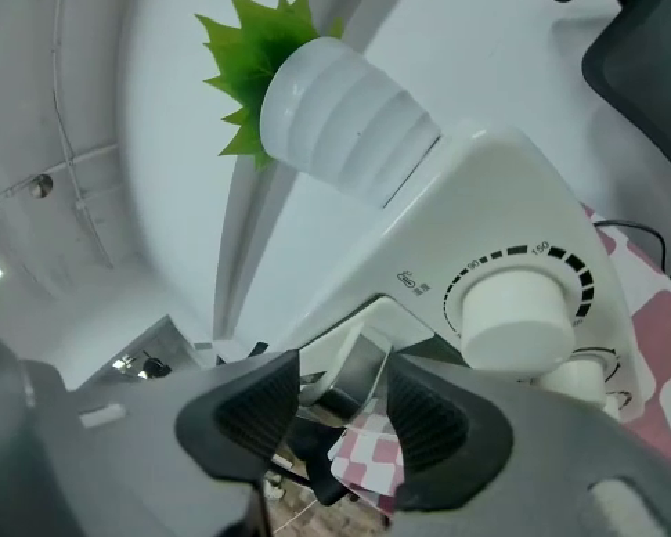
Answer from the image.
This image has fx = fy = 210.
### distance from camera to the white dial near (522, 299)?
4.6 centimetres.

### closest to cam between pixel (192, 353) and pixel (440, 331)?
Pixel (440, 331).

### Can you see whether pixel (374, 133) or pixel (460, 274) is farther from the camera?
Pixel (374, 133).

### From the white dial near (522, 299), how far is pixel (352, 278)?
6.1 centimetres.

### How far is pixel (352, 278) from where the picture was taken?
8.8 centimetres.

